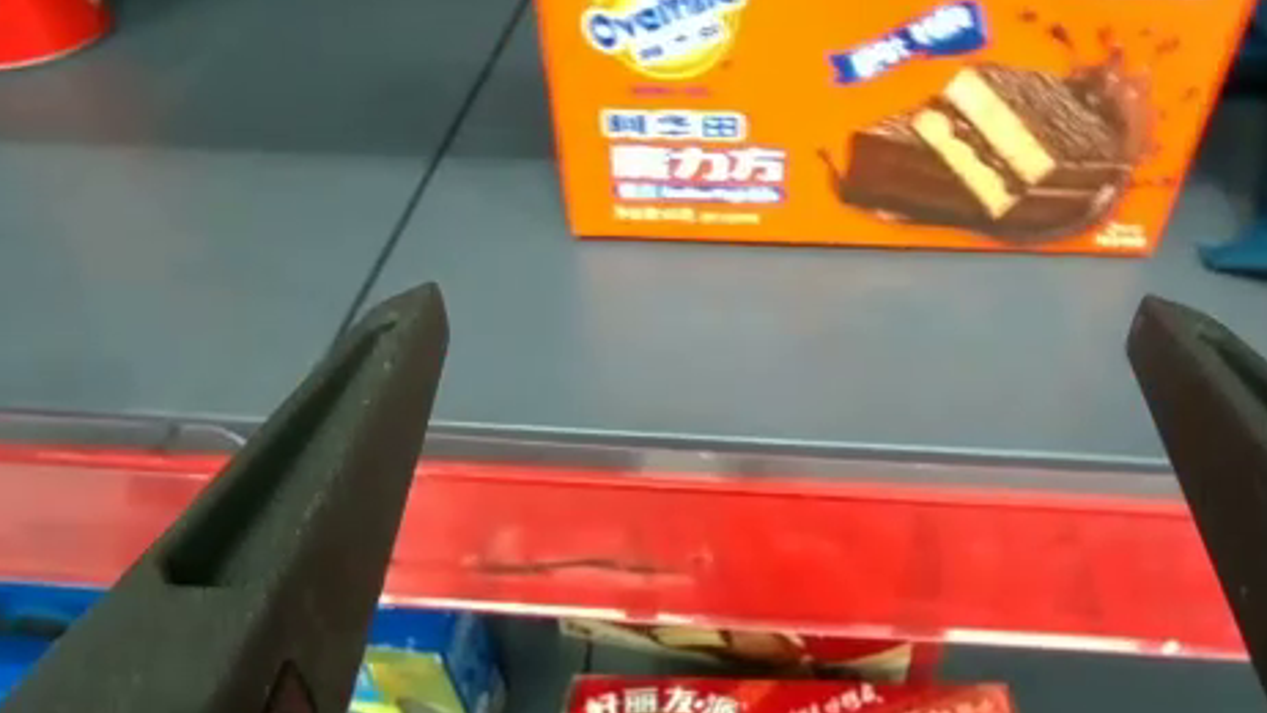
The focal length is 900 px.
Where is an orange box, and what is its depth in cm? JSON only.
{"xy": [900, 42], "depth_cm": 23.2}
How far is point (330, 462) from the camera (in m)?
0.090
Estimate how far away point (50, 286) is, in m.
0.267
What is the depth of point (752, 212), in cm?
26.9
